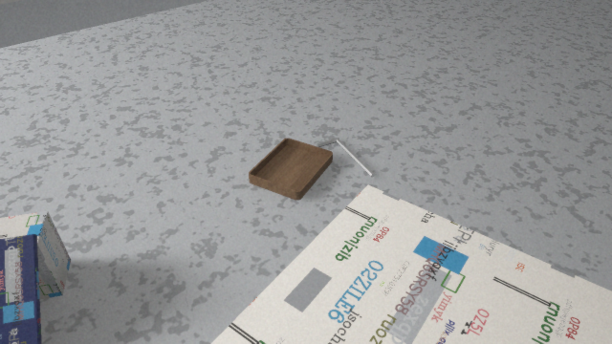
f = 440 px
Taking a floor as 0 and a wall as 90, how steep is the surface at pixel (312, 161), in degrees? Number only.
0

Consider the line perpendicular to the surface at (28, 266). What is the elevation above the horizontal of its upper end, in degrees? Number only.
52

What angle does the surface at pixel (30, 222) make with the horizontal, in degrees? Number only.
0

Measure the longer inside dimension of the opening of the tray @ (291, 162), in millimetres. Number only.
66

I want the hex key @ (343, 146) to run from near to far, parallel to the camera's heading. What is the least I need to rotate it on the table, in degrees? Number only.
27

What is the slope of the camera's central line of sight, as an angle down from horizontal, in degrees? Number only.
38

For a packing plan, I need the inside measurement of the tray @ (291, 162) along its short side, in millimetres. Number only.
51

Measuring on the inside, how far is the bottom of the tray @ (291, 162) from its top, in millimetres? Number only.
8

